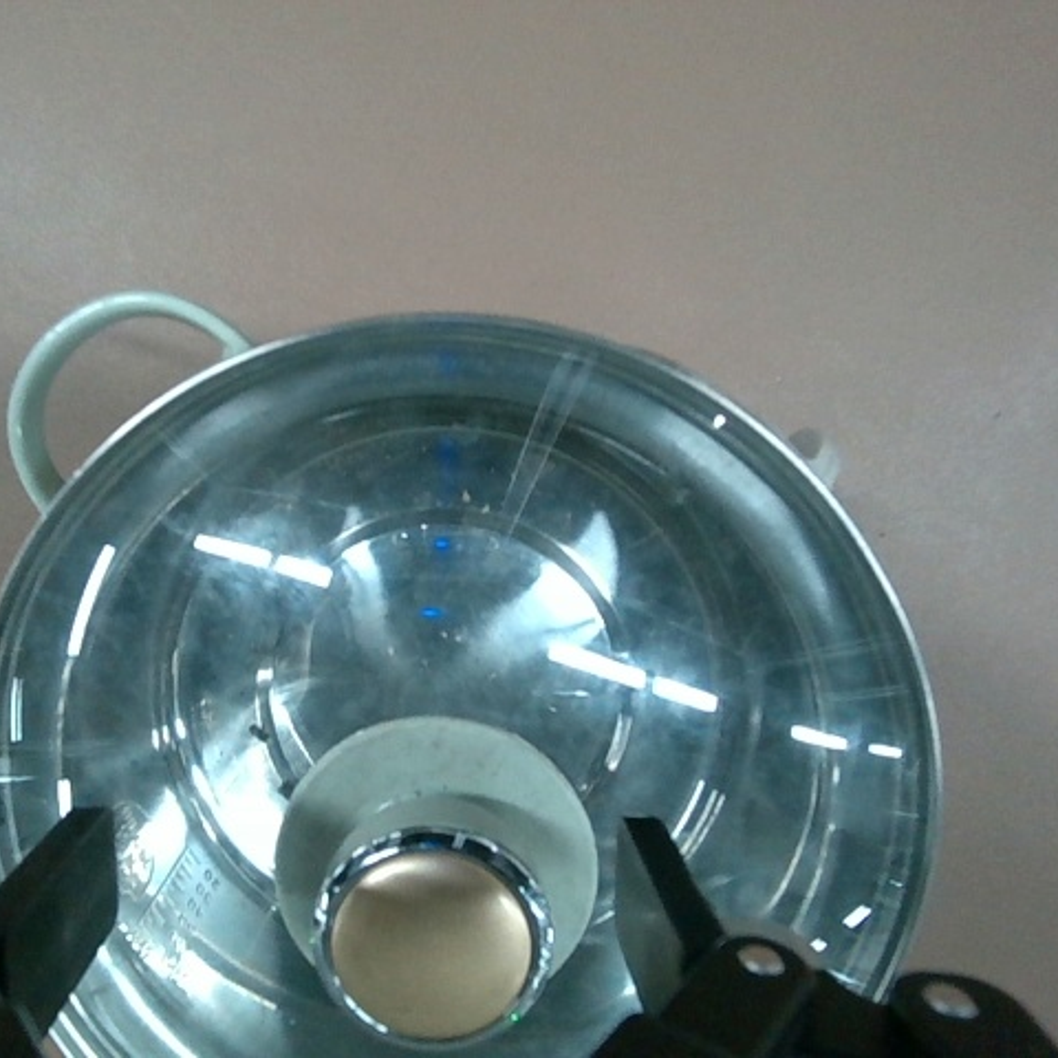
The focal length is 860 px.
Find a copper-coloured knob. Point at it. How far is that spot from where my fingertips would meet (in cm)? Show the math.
Where the fingertips would meet: at (367, 861), depth ≈ 16.4 cm
Copper-coloured knob: at (439, 935), depth ≈ 15.0 cm
Ahead = object depth − fingertip depth = 15.0 − 16.4 = -1.4 cm
Right of the fingertips ≈ 1.4 cm
Down from the fingertips ≈ 0.8 cm
Total distance = √(ahead² + right² + down²) = √((-1.4)² + 1.4² + 0.8²) = 2.1 cm
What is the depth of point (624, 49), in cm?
31.2
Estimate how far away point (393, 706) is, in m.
0.304
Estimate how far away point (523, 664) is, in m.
0.303
